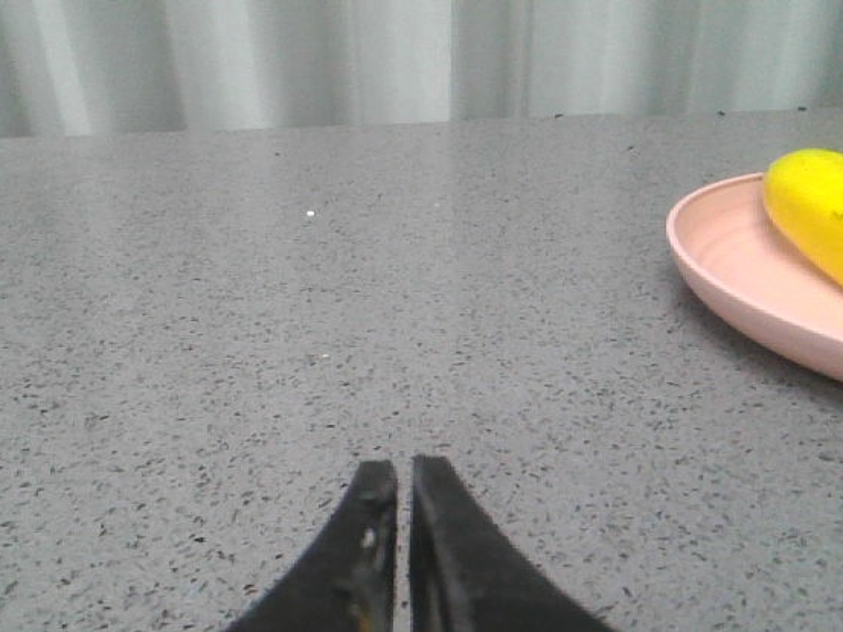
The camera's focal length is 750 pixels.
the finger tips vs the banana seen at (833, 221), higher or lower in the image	lower
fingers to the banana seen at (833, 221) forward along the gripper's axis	188 millimeters
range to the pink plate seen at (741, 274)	317 millimeters
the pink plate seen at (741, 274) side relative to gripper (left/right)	right
